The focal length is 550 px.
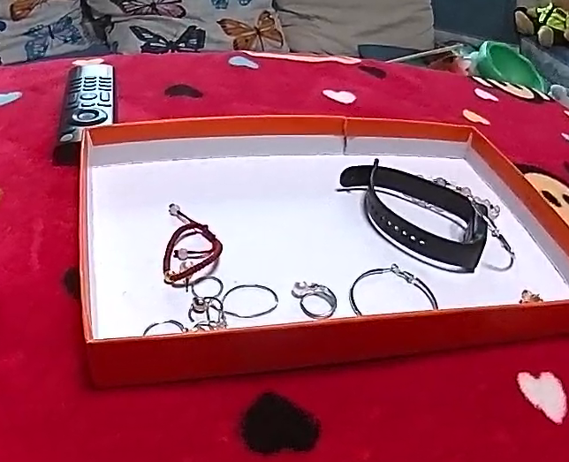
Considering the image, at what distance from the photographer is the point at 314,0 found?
5.660ft

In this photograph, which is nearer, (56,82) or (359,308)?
(359,308)

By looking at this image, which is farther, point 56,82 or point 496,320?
point 56,82

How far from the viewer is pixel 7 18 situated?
4.623ft

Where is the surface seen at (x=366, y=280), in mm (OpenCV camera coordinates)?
(44, 25, 293)

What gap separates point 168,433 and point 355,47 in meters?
1.733

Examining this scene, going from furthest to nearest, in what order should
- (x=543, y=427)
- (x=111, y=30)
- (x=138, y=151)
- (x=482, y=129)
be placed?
(x=111, y=30)
(x=482, y=129)
(x=138, y=151)
(x=543, y=427)

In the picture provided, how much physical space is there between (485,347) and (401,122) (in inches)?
7.61

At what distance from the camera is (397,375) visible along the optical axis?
0.797 feet

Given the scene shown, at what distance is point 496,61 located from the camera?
5.316 feet

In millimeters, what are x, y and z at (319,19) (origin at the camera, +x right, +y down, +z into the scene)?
(152, -714, 1749)

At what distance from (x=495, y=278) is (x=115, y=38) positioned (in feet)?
4.890

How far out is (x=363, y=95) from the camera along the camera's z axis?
0.521 m

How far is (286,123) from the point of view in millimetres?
379

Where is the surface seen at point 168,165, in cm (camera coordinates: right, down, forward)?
(-7.5, -4.5, 35.8)

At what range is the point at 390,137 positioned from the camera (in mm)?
406

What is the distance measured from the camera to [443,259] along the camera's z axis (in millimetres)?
308

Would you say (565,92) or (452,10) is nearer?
(565,92)

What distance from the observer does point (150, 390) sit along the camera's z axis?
213mm

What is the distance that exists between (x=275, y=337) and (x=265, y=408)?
0.099 ft

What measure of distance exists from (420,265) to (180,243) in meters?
0.138

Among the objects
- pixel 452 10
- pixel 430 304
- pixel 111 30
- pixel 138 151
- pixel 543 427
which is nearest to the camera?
pixel 543 427

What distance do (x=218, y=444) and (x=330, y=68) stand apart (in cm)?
46.2
